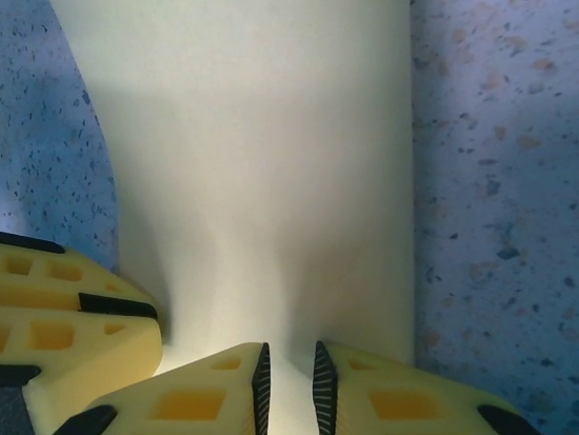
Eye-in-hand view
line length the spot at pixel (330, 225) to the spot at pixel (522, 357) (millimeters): 43
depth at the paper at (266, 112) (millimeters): 92
